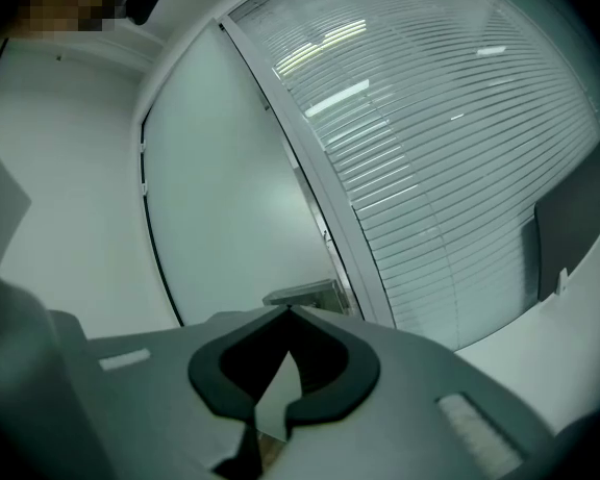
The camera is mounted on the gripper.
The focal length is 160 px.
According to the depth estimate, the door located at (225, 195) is 41.1 centimeters from the camera.
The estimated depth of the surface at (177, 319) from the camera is 60.9 centimeters.
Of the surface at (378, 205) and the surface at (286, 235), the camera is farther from the surface at (286, 235).
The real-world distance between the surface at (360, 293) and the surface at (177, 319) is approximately 83.5 centimeters.
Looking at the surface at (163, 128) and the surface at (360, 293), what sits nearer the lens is the surface at (360, 293).
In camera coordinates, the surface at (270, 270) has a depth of 39.5 centimeters.
